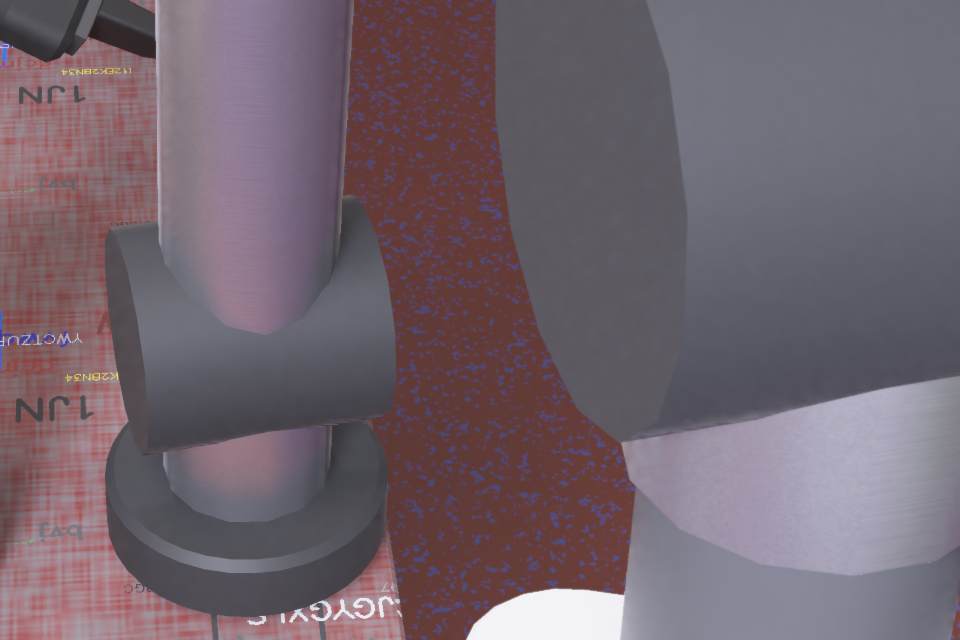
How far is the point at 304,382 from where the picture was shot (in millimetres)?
963

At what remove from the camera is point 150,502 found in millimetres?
1027

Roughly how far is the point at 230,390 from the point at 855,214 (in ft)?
2.018

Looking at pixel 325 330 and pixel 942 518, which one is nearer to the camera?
pixel 942 518

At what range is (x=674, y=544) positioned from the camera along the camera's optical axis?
43.7 cm

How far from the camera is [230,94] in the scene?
2.842ft

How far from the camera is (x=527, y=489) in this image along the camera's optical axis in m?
2.345

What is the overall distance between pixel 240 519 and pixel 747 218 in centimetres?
68.7

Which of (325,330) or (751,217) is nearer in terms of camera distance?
(751,217)

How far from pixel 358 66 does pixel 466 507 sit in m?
0.753

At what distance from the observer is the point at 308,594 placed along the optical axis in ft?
3.360

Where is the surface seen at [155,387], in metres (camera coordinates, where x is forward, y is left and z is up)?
(0.944, 0.128, -0.027)

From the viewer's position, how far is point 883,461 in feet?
1.329

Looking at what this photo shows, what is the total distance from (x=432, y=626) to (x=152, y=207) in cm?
102.8

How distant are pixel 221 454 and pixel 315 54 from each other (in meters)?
0.208

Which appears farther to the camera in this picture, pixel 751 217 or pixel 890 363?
pixel 890 363

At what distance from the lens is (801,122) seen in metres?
0.357

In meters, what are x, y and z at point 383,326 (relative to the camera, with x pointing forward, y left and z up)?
(0.964, 0.039, -0.003)

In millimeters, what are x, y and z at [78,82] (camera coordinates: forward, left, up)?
(1319, 221, 131)

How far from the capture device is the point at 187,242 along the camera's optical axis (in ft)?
3.038

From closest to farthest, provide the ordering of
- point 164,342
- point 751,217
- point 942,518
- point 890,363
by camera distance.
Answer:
point 751,217, point 890,363, point 942,518, point 164,342

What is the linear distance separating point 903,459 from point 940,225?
55mm

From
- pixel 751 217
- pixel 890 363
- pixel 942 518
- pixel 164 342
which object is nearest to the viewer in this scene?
pixel 751 217
